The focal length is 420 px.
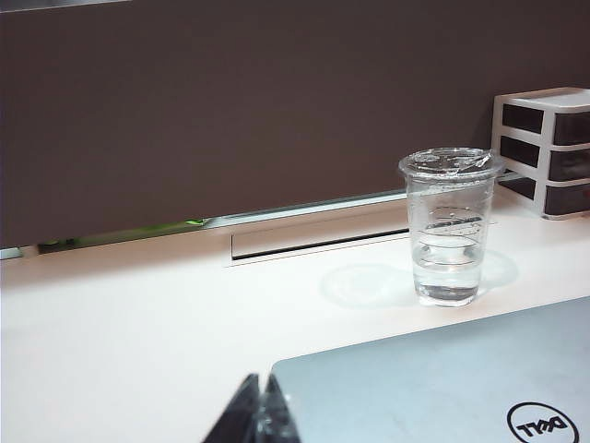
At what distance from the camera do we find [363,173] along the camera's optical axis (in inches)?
27.51

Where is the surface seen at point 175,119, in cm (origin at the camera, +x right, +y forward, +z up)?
(-18.6, 61.5, 15.1)

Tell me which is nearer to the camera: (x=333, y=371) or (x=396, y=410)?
(x=396, y=410)

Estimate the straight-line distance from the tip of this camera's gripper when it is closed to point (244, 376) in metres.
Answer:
0.287

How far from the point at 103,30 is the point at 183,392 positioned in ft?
1.553

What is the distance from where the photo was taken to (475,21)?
0.627 meters

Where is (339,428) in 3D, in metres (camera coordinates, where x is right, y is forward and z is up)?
(0.024, 0.277, -0.136)

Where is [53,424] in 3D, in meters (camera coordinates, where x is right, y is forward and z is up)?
(-0.198, 0.332, -0.160)

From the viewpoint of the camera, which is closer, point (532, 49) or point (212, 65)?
point (212, 65)

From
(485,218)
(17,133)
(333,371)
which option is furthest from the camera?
(17,133)

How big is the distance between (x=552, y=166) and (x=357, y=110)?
0.285 meters

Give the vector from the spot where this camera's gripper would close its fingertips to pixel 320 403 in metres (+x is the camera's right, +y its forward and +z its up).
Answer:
(0.022, 0.203, -0.091)

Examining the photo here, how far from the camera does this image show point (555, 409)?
0.275 meters

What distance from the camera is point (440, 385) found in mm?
304

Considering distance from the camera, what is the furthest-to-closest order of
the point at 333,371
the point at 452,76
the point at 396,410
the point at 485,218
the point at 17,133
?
1. the point at 452,76
2. the point at 17,133
3. the point at 485,218
4. the point at 333,371
5. the point at 396,410

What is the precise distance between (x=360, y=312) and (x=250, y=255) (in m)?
0.206

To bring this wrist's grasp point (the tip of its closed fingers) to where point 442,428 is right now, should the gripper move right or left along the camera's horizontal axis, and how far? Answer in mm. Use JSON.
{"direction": "right", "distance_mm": 99}

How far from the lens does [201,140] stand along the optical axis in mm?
633

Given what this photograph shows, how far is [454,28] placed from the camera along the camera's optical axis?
0.627 metres

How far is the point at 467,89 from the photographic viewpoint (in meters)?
0.668

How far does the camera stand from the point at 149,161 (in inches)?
24.92

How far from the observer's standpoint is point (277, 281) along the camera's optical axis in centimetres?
50.9

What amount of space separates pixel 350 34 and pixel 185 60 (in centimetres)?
23.8

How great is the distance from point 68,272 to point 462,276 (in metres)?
0.514

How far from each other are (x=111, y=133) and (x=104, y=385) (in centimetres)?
37.6

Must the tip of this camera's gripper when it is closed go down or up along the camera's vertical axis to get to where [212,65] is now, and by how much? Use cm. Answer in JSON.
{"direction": "up", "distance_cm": 26.1}

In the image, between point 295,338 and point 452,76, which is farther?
point 452,76
